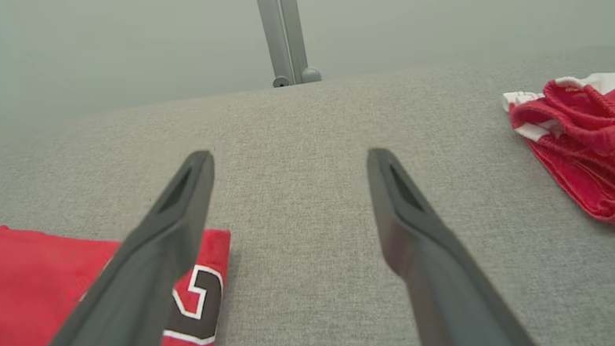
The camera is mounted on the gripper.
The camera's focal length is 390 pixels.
how far between the spot at [345, 149] and the spot at [193, 339]
Options: 28.4 centimeters | 43.9 centimeters | 18.4 centimeters
18.4 centimeters
how far between the spot at [195, 71] and the spot at [34, 285]
Options: 170.1 centimeters | 29.8 centimeters | 95.2 centimeters | 53.3 centimeters
53.3 centimeters
how far between the spot at [193, 208] and the spot at [326, 45]
Options: 60.3 centimeters | 30.2 centimeters
60.3 centimeters
Need the farther of the spot at [193, 208] and the spot at [195, 71] from the camera.
Options: the spot at [193, 208] | the spot at [195, 71]
the spot at [195, 71]
Is the spot at [345, 149] in excess of 20 centimeters from the lens?
Options: No | Yes
Yes
